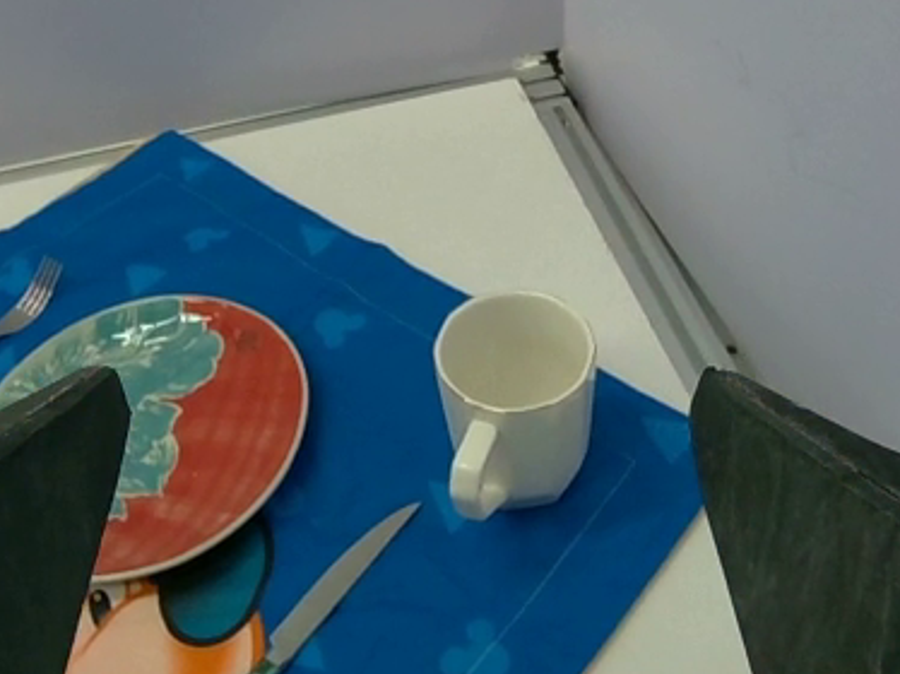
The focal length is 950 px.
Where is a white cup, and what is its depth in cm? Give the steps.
Position in the image: (513, 352)
Edge pixels: (507, 295), (533, 503)
Size in pixels = √((533 - 507)² + (503 - 295)²) = 210 px
Real size ≈ 11.4 cm
Depth = focal length × real size / size in pixels = 950 × 11.4 / 210 = 51.6 cm
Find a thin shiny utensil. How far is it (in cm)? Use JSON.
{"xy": [347, 569], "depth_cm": 52.6}
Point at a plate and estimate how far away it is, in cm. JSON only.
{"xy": [212, 379], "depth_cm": 62.7}
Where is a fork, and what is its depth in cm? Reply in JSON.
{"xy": [32, 304], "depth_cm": 70.8}
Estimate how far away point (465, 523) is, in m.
0.541
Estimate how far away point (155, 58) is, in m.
0.833
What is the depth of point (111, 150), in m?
0.861
